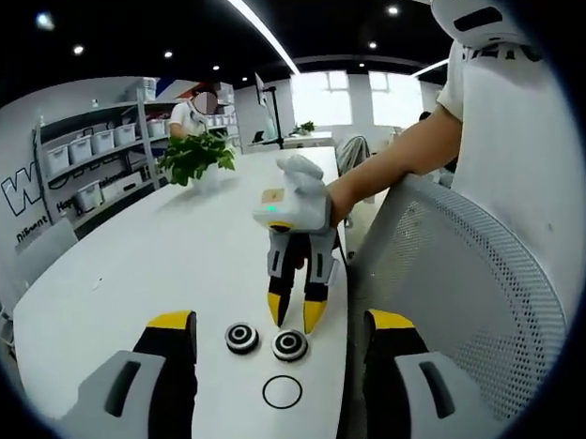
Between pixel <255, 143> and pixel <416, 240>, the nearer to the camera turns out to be pixel <416, 240>.
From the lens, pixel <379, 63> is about 381.0 cm away.
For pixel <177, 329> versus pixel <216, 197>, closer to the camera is pixel <177, 329>.
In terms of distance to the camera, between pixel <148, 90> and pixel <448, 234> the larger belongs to pixel <148, 90>.
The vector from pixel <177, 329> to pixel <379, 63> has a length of 623.8 cm.
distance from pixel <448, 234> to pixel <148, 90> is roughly 320.8 cm
